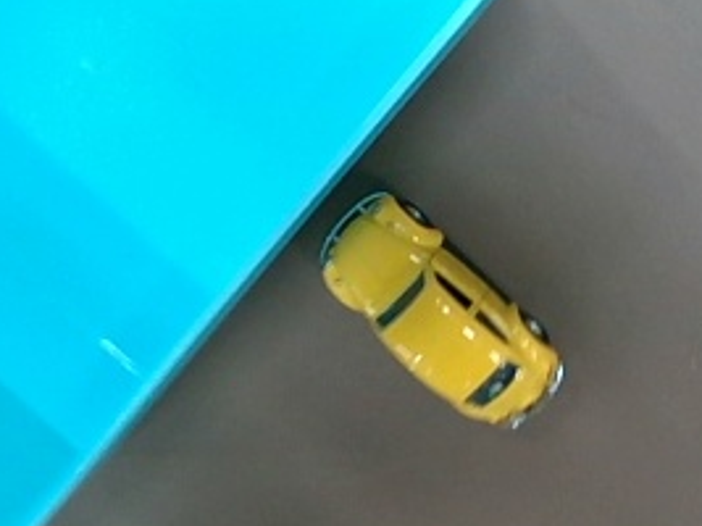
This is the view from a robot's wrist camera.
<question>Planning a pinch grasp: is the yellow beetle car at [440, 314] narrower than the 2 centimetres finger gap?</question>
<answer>no</answer>
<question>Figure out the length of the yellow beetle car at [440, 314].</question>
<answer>Maybe 11.2 centimetres.</answer>
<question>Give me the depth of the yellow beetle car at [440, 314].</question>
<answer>Roughly 39.9 centimetres from the viewpoint.</answer>
